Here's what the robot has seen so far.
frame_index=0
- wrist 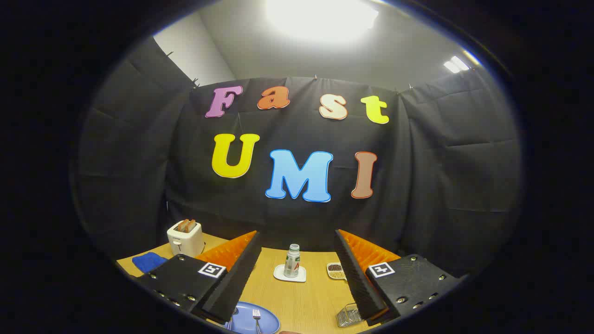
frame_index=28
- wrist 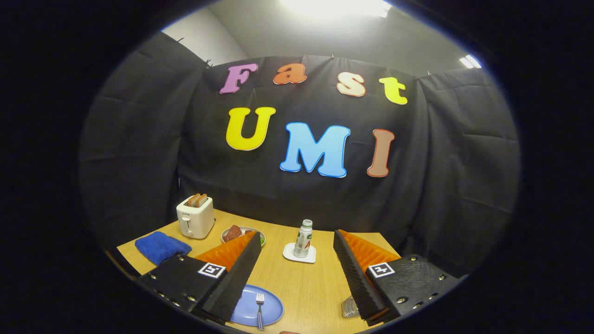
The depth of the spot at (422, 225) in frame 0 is 0.616 m.
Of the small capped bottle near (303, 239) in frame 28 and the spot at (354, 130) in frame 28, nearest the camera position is the small capped bottle near (303, 239) in frame 28.
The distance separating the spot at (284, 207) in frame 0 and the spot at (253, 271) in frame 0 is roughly 0.424 m.
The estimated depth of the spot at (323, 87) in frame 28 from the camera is 0.739 m.
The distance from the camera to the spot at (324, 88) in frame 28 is 0.739 m.
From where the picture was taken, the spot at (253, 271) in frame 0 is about 0.512 m away.
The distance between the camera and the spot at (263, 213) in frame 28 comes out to 0.856 m.
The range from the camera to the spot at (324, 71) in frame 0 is 1.635 m.
